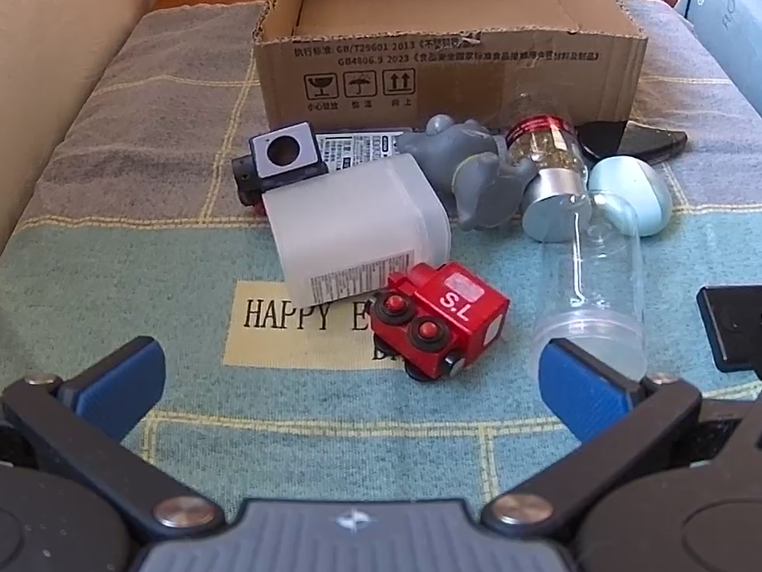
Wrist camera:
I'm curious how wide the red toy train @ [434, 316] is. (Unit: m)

0.055

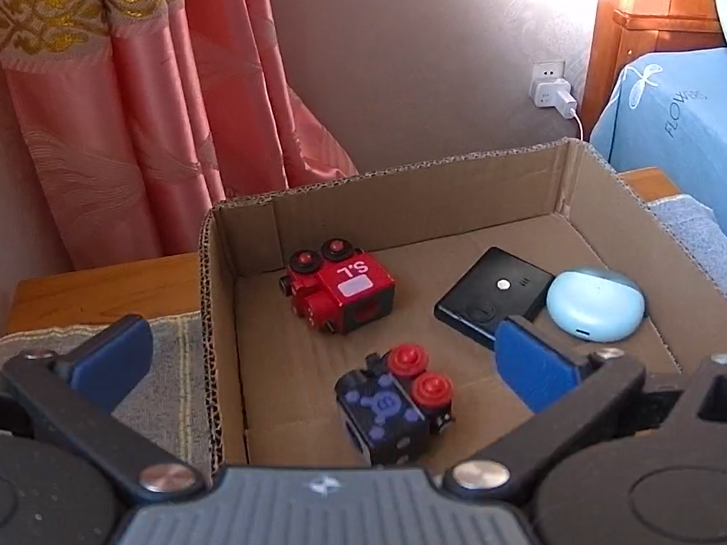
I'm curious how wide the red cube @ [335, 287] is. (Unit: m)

0.055

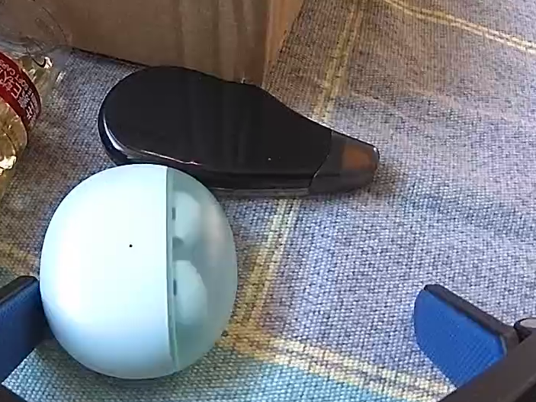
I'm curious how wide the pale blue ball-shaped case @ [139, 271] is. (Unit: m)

0.045

